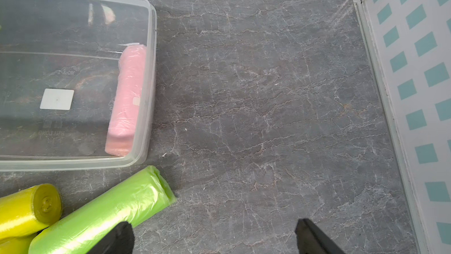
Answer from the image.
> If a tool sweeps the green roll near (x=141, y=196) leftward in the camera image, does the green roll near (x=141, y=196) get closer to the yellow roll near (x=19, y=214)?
Yes
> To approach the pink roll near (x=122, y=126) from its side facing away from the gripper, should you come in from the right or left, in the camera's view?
Left
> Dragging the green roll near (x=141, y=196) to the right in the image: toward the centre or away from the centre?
Toward the centre
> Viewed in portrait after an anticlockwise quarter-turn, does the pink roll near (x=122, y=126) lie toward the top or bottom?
Bottom
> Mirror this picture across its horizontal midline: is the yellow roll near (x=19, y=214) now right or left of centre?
Left
